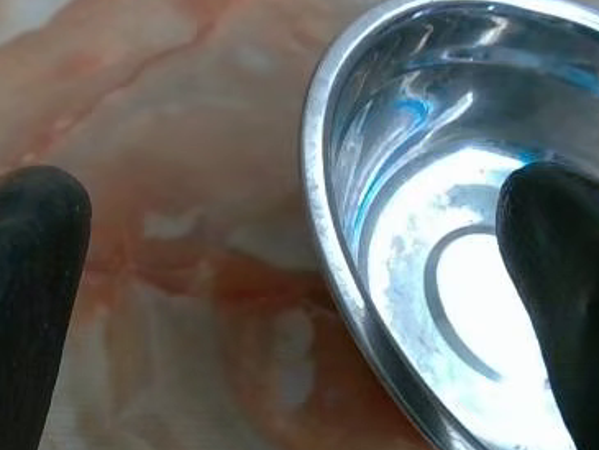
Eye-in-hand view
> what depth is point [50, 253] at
Relative to the camera, point [50, 253] sits at a depth of 79 mm.
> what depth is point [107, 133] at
Relative to the camera, point [107, 133] sits at a depth of 178 mm.
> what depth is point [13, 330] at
Relative to the camera, point [13, 330] sits at a depth of 68 mm.
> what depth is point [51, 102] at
Relative to the camera, point [51, 102] sits at a depth of 178 mm.
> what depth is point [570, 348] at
Relative to the camera, point [570, 348] sits at a depth of 87 mm.
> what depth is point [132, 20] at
Relative to the camera, point [132, 20] sits at a depth of 203 mm.
